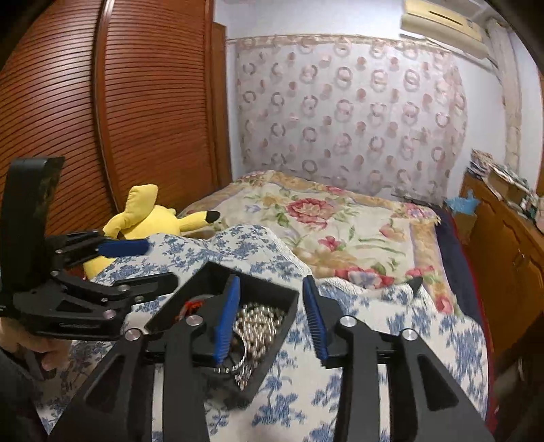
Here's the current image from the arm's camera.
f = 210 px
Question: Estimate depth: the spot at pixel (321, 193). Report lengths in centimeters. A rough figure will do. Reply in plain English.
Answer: The spot at pixel (321, 193) sits about 127 cm away.

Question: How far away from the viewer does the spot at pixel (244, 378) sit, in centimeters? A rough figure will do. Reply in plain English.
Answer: The camera is 18 cm from the spot at pixel (244, 378).

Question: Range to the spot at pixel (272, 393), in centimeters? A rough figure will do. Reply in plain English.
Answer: 17 cm, roughly.

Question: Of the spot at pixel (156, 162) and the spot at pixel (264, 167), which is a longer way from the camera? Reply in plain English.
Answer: The spot at pixel (264, 167), I'd say.

